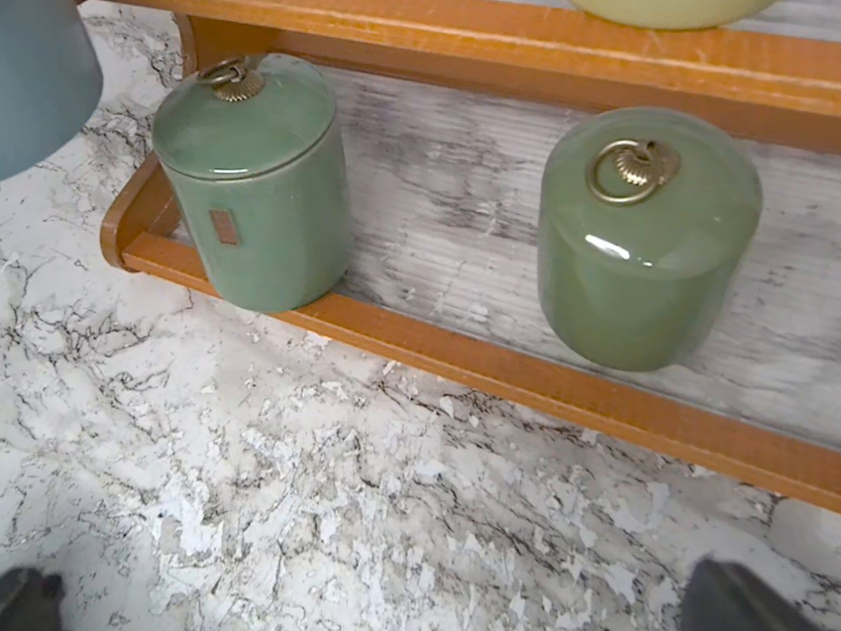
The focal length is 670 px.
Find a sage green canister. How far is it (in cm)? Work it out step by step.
Location: (651, 186)
Edges: (583, 356), (685, 115)
Size in the image = √((685 − 583)² + (356 − 115)²) = 262 px
Real size ≈ 9.6 cm
Depth = focal length × real size ÷ size in the image = 670 × 9.6 ÷ 262 = 24.5 cm
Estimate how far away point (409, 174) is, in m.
0.380
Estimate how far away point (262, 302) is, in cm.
31.1
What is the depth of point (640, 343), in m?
0.256
